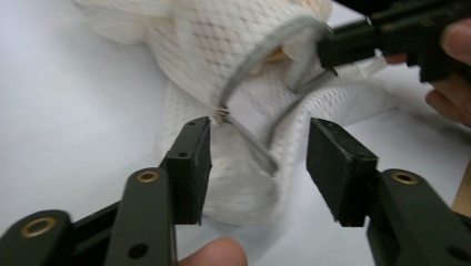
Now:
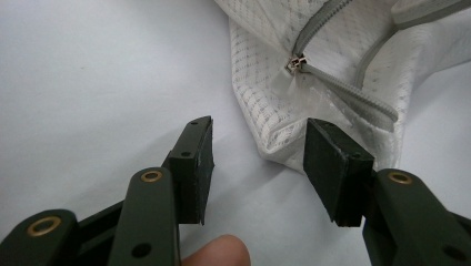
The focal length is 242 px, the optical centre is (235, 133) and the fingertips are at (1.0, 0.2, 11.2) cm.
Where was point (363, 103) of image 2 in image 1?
[261, 154]
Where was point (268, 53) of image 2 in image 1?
[197, 110]
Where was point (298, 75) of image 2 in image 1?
[223, 124]
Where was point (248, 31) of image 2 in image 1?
[185, 91]
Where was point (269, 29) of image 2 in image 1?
[200, 88]
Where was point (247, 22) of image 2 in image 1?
[184, 84]
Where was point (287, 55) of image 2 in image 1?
[214, 108]
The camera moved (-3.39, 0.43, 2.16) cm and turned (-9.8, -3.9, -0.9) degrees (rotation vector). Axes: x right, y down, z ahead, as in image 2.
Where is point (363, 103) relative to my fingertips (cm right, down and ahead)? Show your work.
In image 1: (261, 154)
Lens distortion: small
Without the rotation = (261, 154) rotated by (9.8, 3.9, 0.9) degrees = (278, 113)
Disparity in x = 278 - 363 = -85 px
Pixels from centre = 278 - 235 = 43 px
Depth = (focal length * move right - pixels from centre * move ahead) / disparity = (242 * (-3.39) - 43 * 2.16) / (-85) = (-820.38 - 92.88) / (-85) = -913.26 / (-85) = 10.7 cm
Right of the camera = (x - centre x) * depth / focal length = (363 - 235) * 10.7 / 242 = 5.7 cm
Down from the camera = (y - centre y) * depth / focal length = (103 - 133) * 10.7 / 242 = -1.3 cm
Offset = (right, down, depth) - fingertips = (5.7, -1.3, 10.7) - (1.0, 0.2, 11.2) = (4.7, -1.5, -0.5) cm
Between the fingers? maybe
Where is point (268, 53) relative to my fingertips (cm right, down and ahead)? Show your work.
In image 1: (197, 110)
Lens distortion: small
Without the rotation = (197, 110) rotated by (9.8, 3.9, 0.9) degrees = (214, 67)
Disparity in x = 214 - 268 = -54 px
Pixels from centre = 214 - 235 = -21 px
Depth = (focal length * move right - pixels from centre * move ahead) / disparity = (242 * (-3.39) - (-21) * 2.16) / (-54) = (-820.38 - (-45.36)) / (-54) = -775.02 / (-54) = 14.4 cm
Right of the camera = (x - centre x) * depth / focal length = (268 - 235) * 14.4 / 242 = 2.0 cm
Down from the camera = (y - centre y) * depth / focal length = (53 - 133) * 14.4 / 242 = -4.8 cm
Offset = (right, down, depth) - fingertips = (2.0, -4.8, 14.4) - (1.0, 0.2, 11.2) = (1.0, -5.0, 3.2) cm
Between the fingers? no
